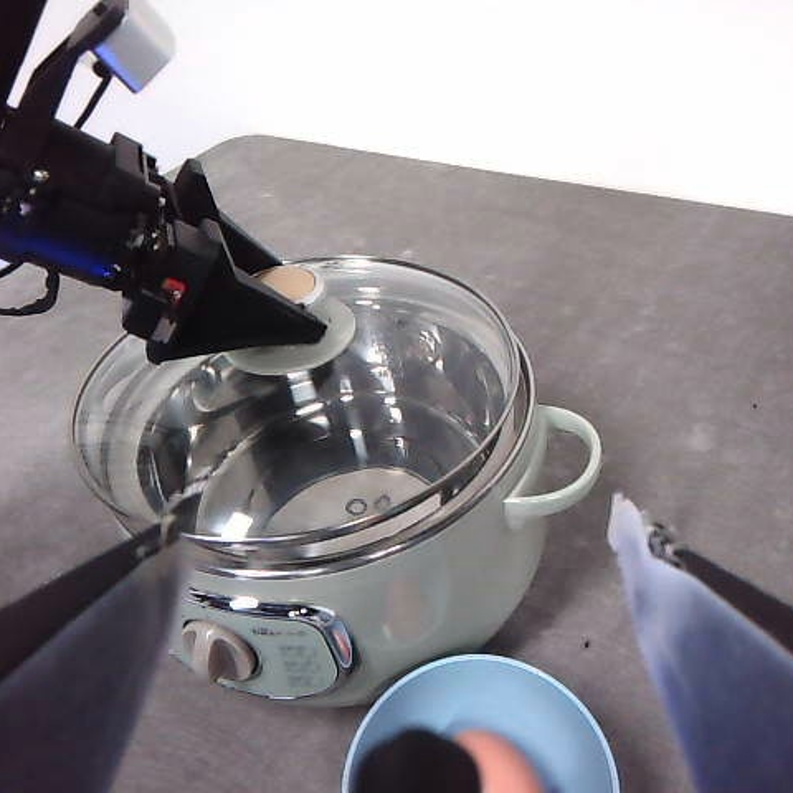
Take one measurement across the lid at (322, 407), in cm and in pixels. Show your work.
Physical size ≈ 23.3 cm
Endpoints: (106, 500), (507, 328)
Apparent size = sqrt((507 - 106)^2 + (500 - 328)^2) = 436 px
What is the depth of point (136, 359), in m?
0.44
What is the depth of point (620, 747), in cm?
38.5
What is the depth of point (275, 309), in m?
0.37
